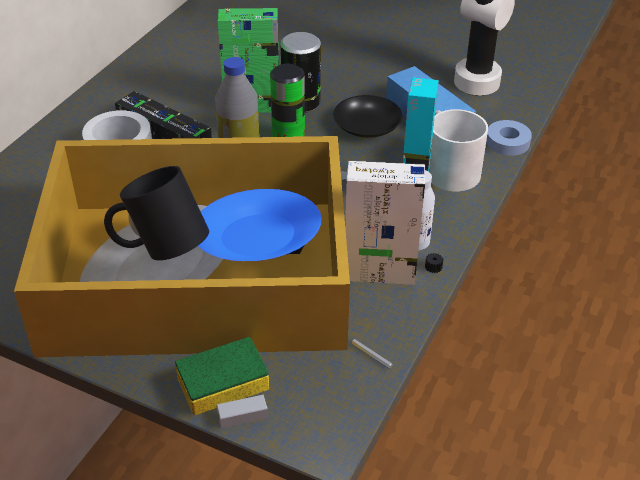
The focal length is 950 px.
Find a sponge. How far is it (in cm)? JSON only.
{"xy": [222, 375], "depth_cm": 114.7}
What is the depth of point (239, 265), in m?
1.334
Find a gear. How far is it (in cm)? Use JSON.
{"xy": [434, 263], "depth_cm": 131.9}
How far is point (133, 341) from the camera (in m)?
1.198
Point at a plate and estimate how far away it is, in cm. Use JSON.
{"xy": [259, 224], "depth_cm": 128.2}
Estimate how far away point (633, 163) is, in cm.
288.0
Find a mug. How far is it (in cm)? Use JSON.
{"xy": [457, 157], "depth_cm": 141.8}
